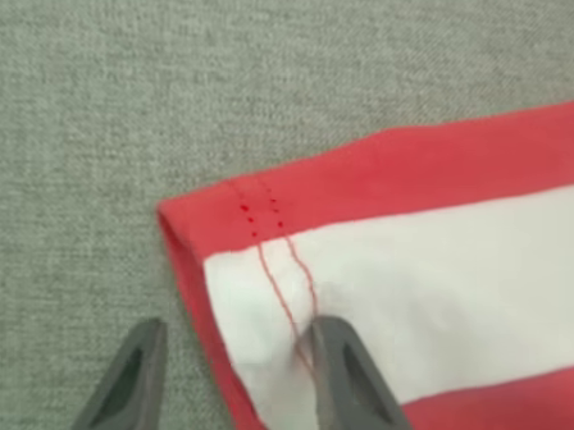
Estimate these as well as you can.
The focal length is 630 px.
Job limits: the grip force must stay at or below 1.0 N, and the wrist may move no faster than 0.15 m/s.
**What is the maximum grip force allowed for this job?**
The maximum grip force allowed is 1.0 N.

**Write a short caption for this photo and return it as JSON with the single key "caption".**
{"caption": "A red and white striped cloth lying on a grey woven surface, with gripper fingers at the bottom"}

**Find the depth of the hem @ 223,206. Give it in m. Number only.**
0.124

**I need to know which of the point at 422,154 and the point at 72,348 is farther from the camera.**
point at 422,154

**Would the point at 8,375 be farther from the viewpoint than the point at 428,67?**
no

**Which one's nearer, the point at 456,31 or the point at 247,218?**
point at 247,218

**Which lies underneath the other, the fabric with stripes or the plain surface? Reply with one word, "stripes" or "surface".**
Surface

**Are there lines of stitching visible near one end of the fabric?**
Yes, two lines of stitching run close to its end.

